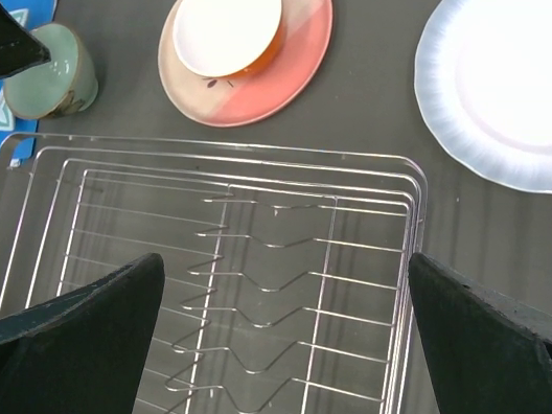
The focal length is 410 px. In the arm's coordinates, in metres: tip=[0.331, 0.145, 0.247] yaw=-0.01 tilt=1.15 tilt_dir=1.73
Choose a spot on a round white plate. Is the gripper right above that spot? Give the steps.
Round white plate: at (522, 67)
Spot straight below the gripper: (378, 291)
Offset right in the picture ≈ 0.130 m
Offset up in the picture ≈ 0.177 m
Picture right, in the arm's axes = (cos(yaw), sin(yaw)) = (cos(-0.01), sin(-0.01)) = (1.000, -0.010)
Picture up, in the arm's axes = (-sin(yaw), cos(yaw)) = (0.010, 1.000)
Move = offset right · picture right + offset up · picture up = 0.130 · (1.000, -0.010) + 0.177 · (0.010, 1.000) = (0.132, 0.176) m
Target = tip + move = (0.331, 0.145) + (0.132, 0.176) = (0.463, 0.321) m
Distance to move = √(0.132² + 0.176²) = 0.220 m
Lined up (within 0.02 m)? 0.220 ≥ 0.02, so no
